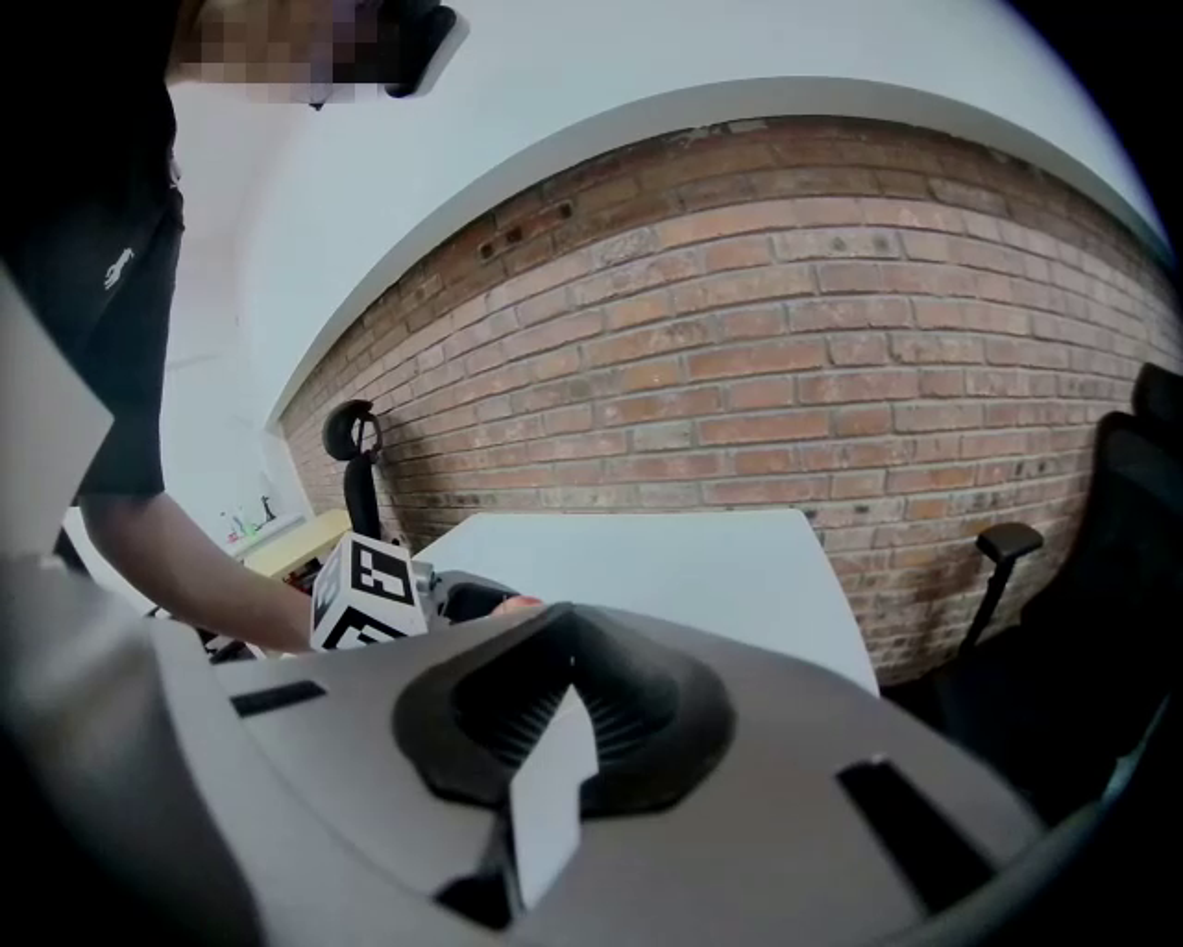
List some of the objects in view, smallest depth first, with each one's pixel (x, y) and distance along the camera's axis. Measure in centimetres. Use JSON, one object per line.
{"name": "black and white marker cube", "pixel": [365, 592], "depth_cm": 14.8}
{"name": "black office chair", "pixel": [342, 431], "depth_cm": 58.8}

